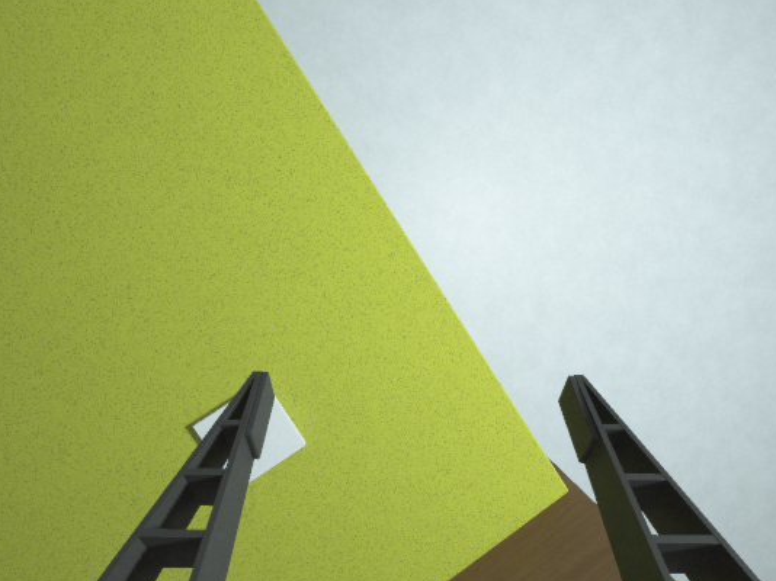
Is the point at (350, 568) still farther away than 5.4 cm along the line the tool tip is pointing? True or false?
True

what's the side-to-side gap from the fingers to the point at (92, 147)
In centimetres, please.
left: 26.9

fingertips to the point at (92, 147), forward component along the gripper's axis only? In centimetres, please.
27.8

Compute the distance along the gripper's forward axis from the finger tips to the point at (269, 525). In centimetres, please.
9.0

